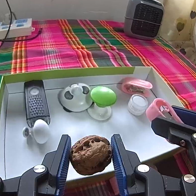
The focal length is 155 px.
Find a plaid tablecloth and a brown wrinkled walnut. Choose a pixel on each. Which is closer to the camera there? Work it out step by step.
Plaid tablecloth: at (65, 49), depth ≈ 31.9 cm
Brown wrinkled walnut: at (91, 154), depth ≈ 9.7 cm
Compare the depths: 9.7 < 31.9
Closer to the camera: brown wrinkled walnut
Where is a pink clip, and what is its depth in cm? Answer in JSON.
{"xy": [158, 106], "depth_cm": 14.2}
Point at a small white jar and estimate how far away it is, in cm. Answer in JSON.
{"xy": [137, 104], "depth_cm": 20.8}
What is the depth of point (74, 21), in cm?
46.2
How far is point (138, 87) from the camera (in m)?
0.231
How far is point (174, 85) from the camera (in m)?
0.291
